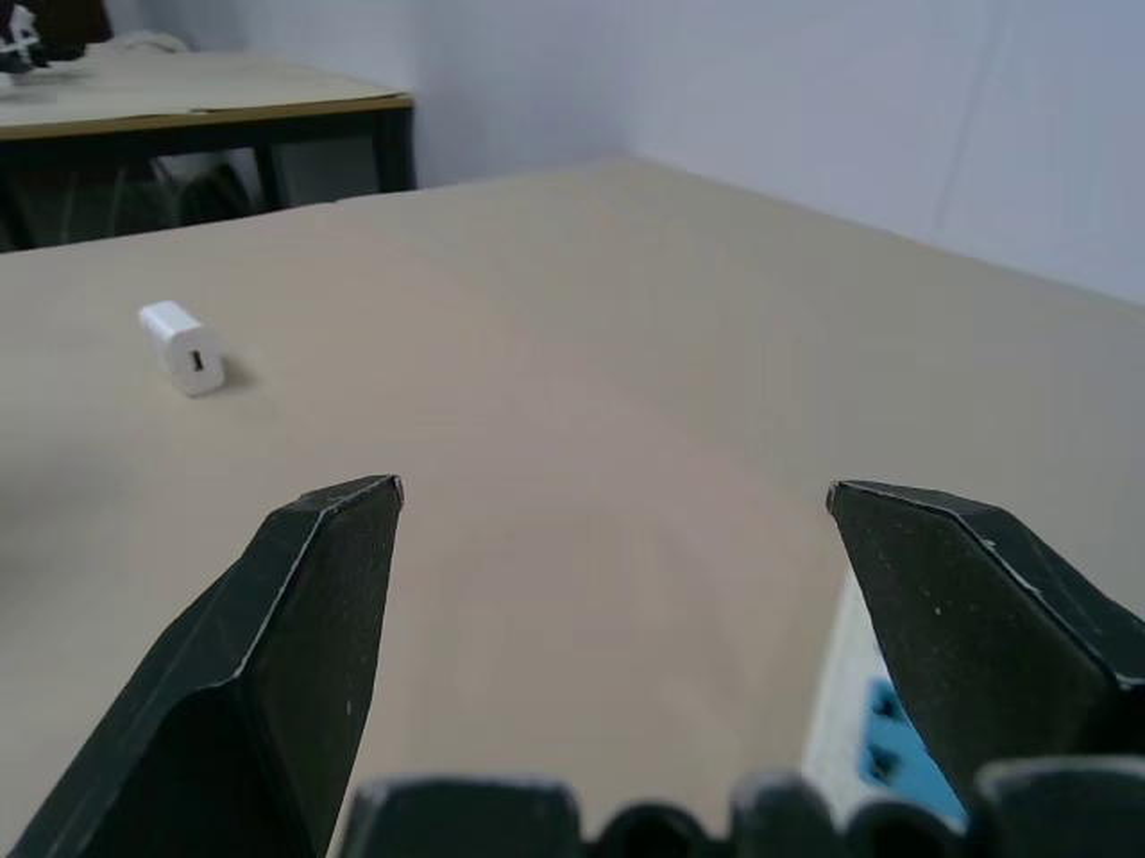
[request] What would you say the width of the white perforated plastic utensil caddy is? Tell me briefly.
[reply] No white perforated plastic utensil caddy in view, so I can't say.
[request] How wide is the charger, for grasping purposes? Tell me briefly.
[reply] I'd say 29 millimetres.
